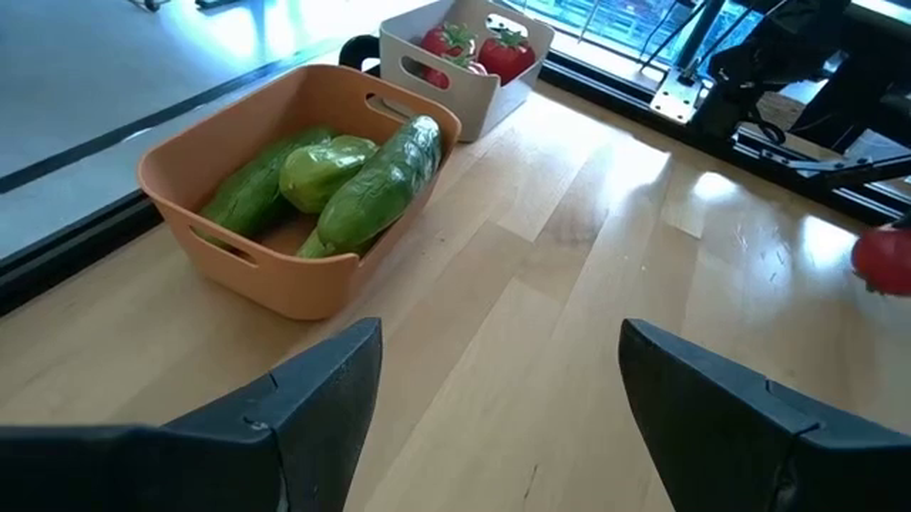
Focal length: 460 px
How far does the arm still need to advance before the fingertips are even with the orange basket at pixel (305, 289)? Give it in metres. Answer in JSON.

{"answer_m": 0.155}

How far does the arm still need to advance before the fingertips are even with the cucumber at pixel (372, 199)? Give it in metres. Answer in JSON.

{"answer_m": 0.178}

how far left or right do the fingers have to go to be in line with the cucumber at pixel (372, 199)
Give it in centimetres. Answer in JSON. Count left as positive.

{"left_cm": 6.4}

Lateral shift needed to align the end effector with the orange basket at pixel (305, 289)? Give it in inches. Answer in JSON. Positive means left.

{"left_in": 4.0}

